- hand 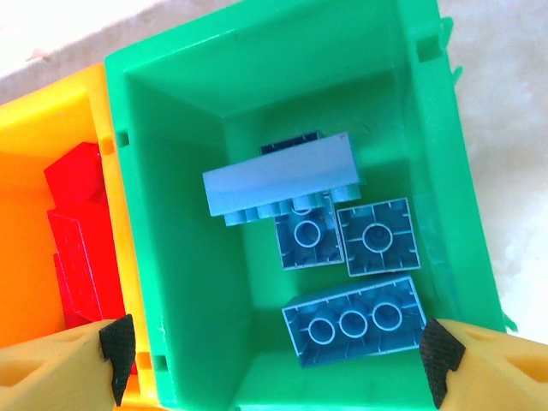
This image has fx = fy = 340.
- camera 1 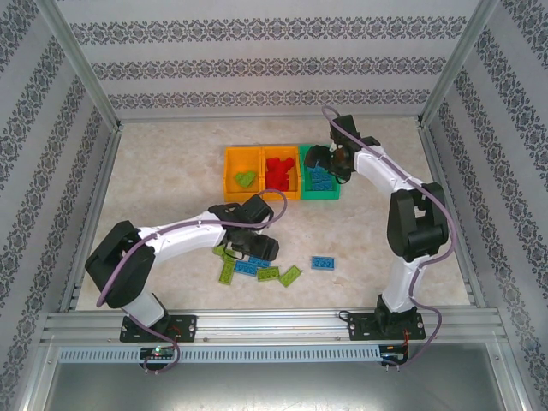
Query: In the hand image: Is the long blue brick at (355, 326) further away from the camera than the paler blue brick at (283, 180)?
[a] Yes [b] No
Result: [a]
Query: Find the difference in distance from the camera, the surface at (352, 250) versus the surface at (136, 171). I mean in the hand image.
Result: 1.1 in
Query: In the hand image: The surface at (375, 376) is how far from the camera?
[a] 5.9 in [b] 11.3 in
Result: [a]
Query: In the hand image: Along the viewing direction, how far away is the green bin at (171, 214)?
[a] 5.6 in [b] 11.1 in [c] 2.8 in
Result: [a]
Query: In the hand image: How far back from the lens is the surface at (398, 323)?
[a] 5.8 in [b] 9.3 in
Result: [a]
